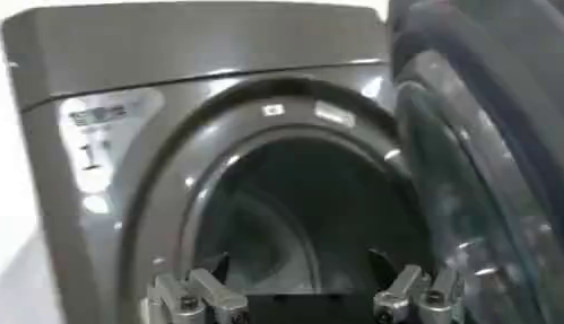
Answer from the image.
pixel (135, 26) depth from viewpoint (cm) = 50
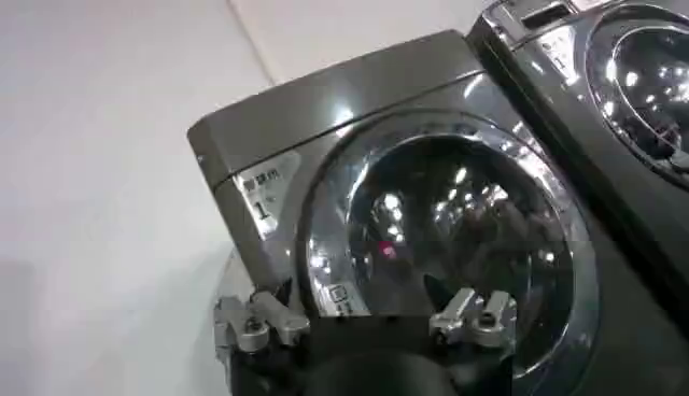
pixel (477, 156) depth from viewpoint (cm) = 69
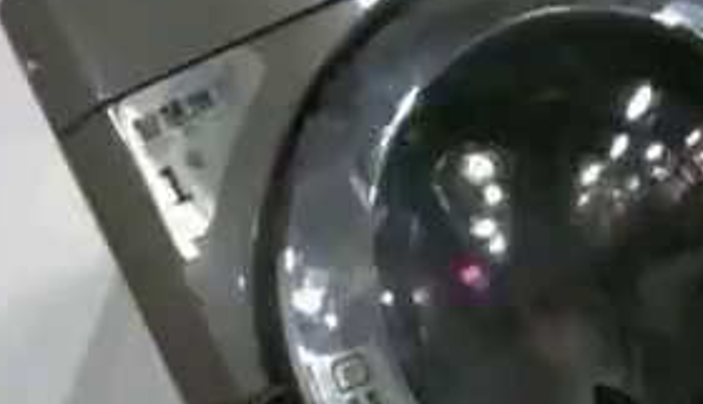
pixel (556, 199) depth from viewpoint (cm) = 69
